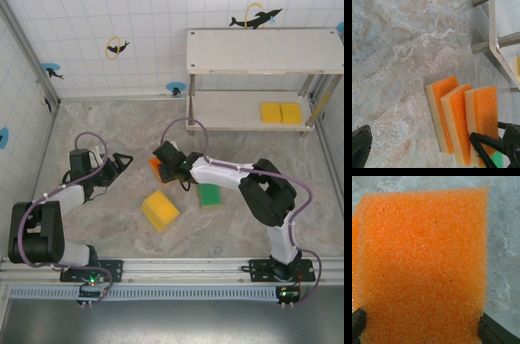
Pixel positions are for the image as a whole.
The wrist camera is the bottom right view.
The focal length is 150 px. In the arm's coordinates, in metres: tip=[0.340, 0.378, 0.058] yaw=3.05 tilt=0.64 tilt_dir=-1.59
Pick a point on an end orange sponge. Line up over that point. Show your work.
End orange sponge: pixel (421, 257)
Spot straight below the gripper: (418, 309)
Error right in the image: about 0.003 m
Error up in the image: about 0.028 m
Image right, in the arm's axes = (cos(yaw), sin(yaw)) = (cos(3.05), sin(3.05)) = (-0.996, 0.091)
Image up, in the arm's axes = (-sin(yaw), cos(yaw)) = (-0.091, -0.996)
Move = error right * image right + error up * image up = 0.003 * (-0.996, 0.091) + 0.028 * (-0.091, -0.996) = (-0.006, -0.028) m
New position = tip + move = (0.340, 0.378) + (-0.006, -0.028) = (0.334, 0.350) m
Length of the move = sqrt((-0.006)^2 + (-0.028)^2) = 0.029 m
Already lined up (within 0.02 m)? 0.029 >= 0.02, so no
